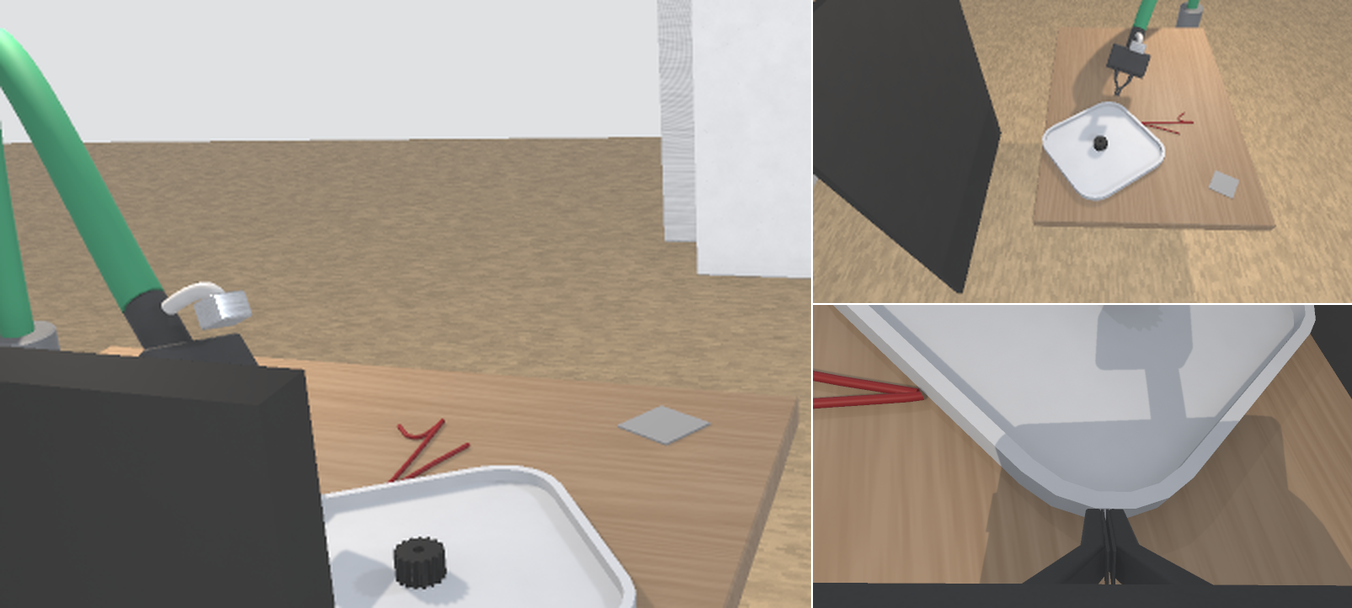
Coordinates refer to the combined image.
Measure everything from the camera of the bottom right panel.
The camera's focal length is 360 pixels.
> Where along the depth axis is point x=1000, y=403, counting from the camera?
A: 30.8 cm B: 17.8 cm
B: 17.8 cm
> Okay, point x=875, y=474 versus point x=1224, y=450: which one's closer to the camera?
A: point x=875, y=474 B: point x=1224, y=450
A: point x=875, y=474
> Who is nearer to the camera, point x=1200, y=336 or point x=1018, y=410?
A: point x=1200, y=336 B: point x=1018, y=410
B: point x=1018, y=410
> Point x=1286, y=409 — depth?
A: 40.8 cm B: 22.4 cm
B: 22.4 cm
